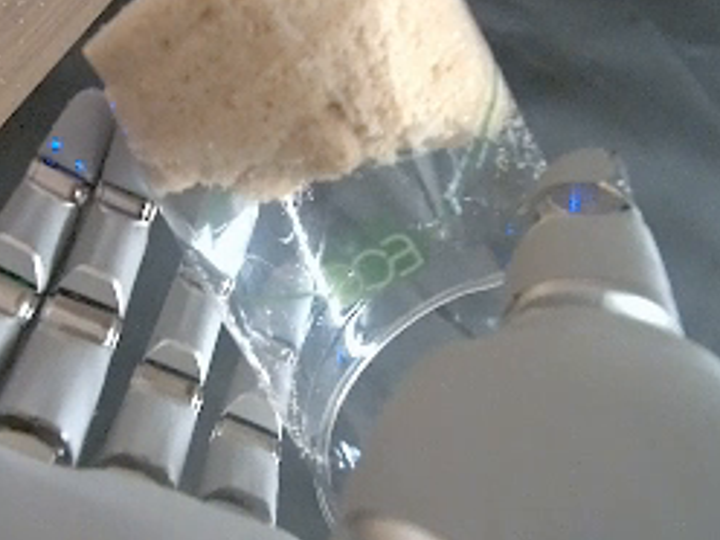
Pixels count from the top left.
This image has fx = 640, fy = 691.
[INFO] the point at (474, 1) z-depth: 26.3 inches.
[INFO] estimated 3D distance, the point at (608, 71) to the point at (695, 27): 5.8 inches.
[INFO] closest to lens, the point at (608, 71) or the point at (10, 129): The point at (10, 129).
